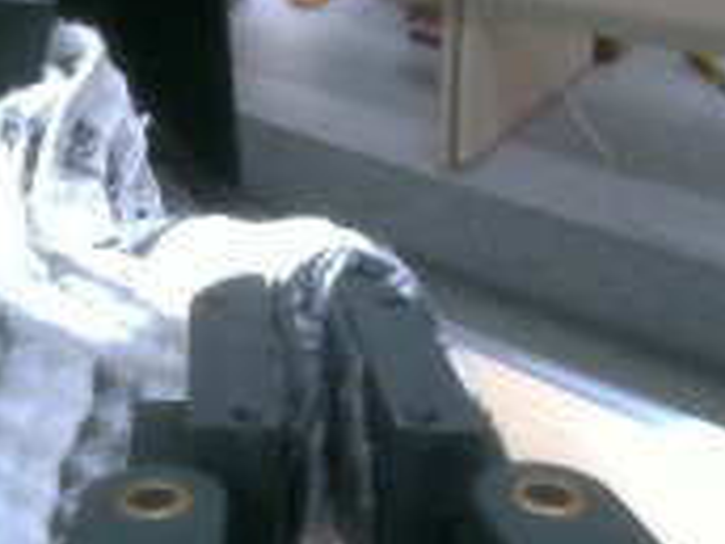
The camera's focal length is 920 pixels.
The spot at (680,356) vs the spot at (322,115), which is nearer the lens? Reply in plain English. Answer: Closer: the spot at (680,356)
The spot at (90,187) vs the spot at (191,453), which is nearer the lens? Reply in plain English. Answer: Closer: the spot at (191,453)
The spot at (448,200) vs the spot at (61,225), which is nearer the lens? Reply in plain English. Answer: Closer: the spot at (61,225)
how far away is the spot at (208,56) from the camera in this shot
Reply in plain English. Answer: Its depth is about 145 cm.
Kindly provide the distance between the spot at (322,115) and the spot at (61,225). Reply in plain English. Answer: That's roughly 203 cm.
